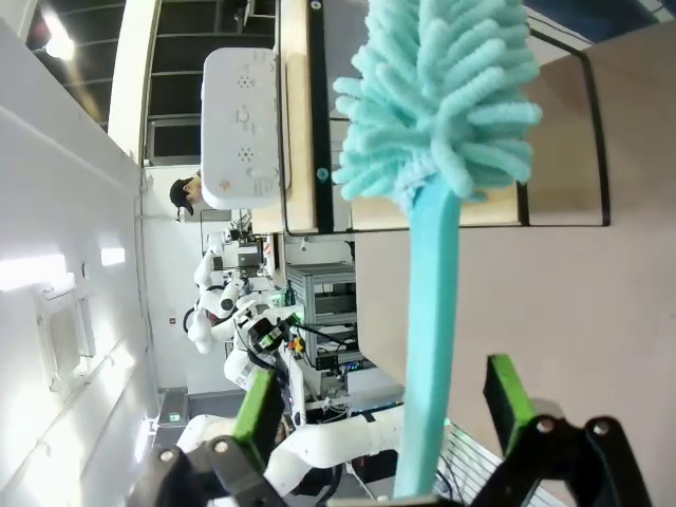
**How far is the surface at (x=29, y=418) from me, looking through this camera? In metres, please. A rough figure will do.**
1.60 m

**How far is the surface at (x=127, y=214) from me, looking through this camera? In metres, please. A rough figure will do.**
4.26 m

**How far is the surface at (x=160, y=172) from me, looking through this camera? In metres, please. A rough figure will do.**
4.93 m

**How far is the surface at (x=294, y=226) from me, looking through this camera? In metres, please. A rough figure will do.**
0.24 m

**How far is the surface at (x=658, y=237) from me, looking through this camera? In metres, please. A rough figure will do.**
0.28 m

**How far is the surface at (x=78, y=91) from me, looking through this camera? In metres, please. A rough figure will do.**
3.78 m

